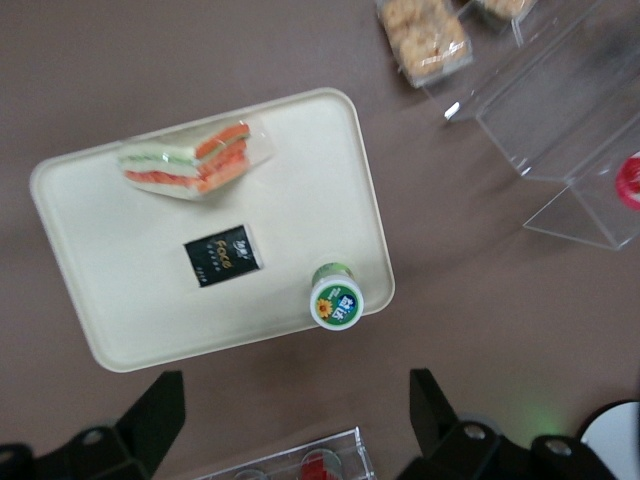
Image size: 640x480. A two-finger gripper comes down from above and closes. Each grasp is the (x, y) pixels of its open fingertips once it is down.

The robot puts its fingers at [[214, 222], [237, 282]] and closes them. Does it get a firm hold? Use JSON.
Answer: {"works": true}

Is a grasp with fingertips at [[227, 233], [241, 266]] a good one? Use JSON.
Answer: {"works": false, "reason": "too_narrow"}

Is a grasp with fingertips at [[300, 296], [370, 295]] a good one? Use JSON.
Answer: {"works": true}

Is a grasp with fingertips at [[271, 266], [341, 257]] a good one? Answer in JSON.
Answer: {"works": false, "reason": "slips"}

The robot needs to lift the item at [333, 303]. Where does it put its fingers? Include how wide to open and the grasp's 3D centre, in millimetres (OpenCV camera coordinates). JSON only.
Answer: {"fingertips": [[301, 300], [369, 291]], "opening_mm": 75, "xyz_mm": [12, 60, 418]}

